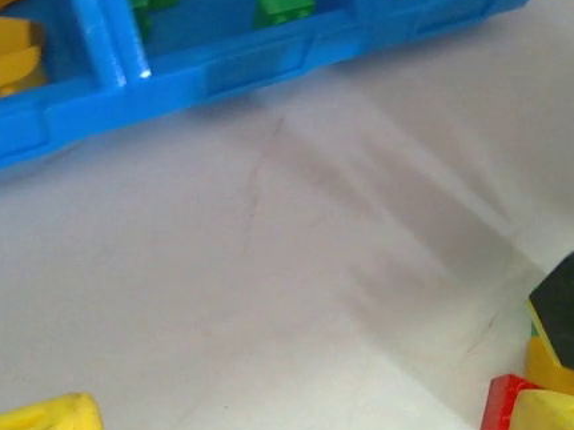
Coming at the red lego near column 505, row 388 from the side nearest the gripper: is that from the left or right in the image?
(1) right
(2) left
(2) left
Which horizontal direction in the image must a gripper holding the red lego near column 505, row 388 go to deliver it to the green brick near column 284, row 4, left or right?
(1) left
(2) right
(1) left
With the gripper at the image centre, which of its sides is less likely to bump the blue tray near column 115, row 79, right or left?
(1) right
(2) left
(1) right
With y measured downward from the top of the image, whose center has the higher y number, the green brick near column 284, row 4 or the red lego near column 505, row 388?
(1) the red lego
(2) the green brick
(1) the red lego
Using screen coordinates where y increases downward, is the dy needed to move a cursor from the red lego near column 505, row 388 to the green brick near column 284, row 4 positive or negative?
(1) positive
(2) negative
(2) negative
